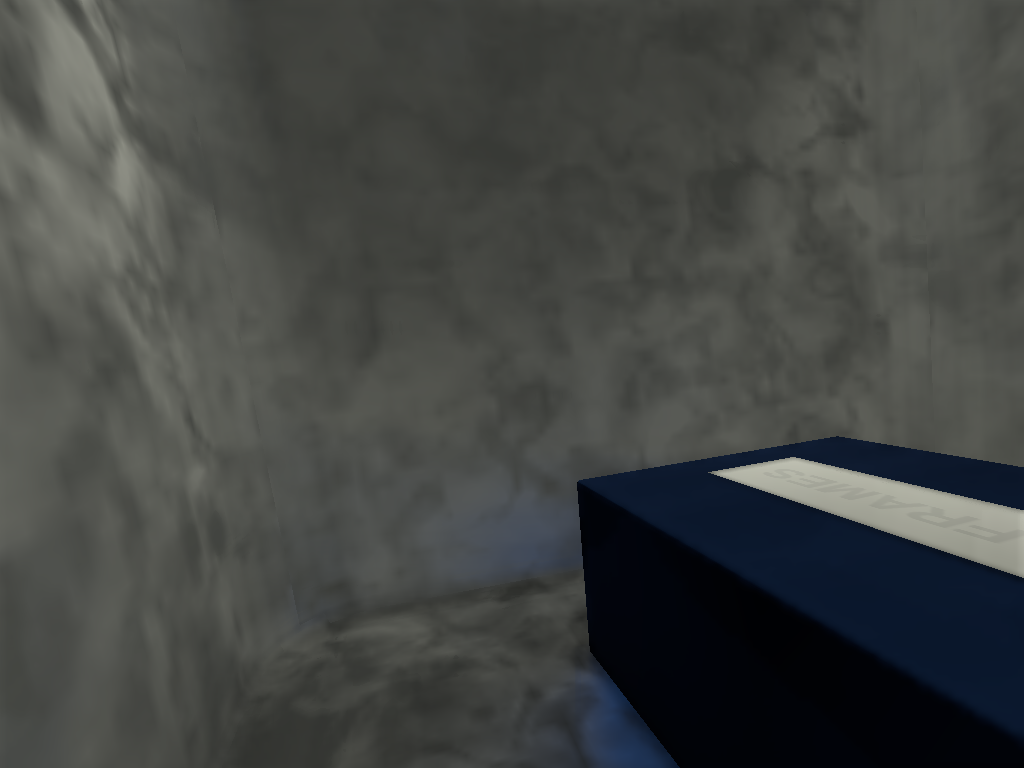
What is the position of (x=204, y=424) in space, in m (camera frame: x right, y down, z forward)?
(-0.122, 0.016, 0.202)

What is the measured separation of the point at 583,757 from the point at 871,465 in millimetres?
139

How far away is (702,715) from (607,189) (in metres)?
0.249

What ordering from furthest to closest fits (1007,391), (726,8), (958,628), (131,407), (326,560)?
(726,8), (1007,391), (326,560), (131,407), (958,628)

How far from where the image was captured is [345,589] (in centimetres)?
24.7

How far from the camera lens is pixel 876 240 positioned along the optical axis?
323 millimetres

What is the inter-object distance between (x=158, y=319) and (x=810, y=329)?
0.335 meters

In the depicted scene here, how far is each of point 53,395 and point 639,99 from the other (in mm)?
300

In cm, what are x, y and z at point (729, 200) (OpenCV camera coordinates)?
(12.9, -10.9, 30.2)

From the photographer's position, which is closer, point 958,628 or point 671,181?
point 958,628

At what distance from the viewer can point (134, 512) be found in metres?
0.143

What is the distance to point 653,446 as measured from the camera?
0.286 m

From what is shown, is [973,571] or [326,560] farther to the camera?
[326,560]

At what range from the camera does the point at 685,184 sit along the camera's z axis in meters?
0.296

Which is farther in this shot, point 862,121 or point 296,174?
point 862,121

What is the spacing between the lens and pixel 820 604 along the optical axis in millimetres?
97

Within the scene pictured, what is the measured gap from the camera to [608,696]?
0.579ft

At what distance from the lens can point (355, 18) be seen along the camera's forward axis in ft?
0.850

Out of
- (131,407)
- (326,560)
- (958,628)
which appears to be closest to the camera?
(958,628)

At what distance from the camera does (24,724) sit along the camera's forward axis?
9.4 cm

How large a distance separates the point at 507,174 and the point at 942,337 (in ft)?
0.921

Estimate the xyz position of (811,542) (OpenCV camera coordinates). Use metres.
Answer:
(0.073, 0.039, 0.124)

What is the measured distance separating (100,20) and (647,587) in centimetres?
27.2
